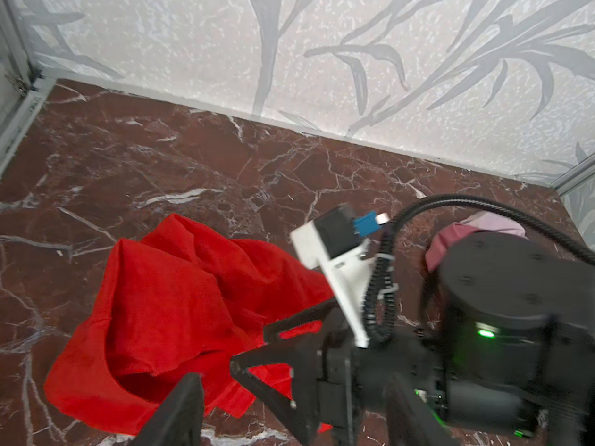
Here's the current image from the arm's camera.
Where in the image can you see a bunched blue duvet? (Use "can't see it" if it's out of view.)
can't see it
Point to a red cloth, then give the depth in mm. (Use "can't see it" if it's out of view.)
(180, 312), 309 millimeters
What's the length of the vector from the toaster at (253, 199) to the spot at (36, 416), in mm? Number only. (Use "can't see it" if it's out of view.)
can't see it
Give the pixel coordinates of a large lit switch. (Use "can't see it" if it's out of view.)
can't see it
